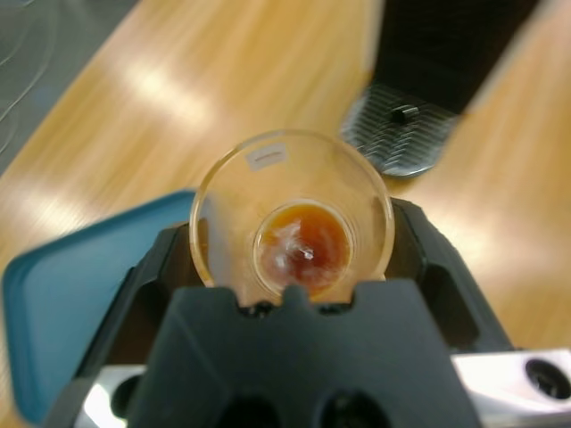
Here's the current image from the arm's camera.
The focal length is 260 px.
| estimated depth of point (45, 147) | 29.9 centimetres |
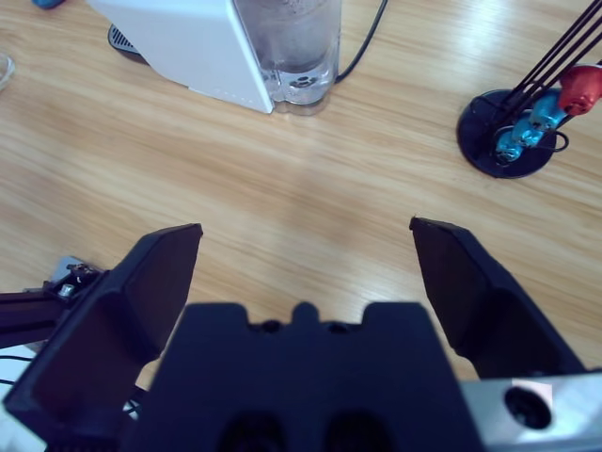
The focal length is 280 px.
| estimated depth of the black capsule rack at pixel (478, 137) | 32.6 centimetres |
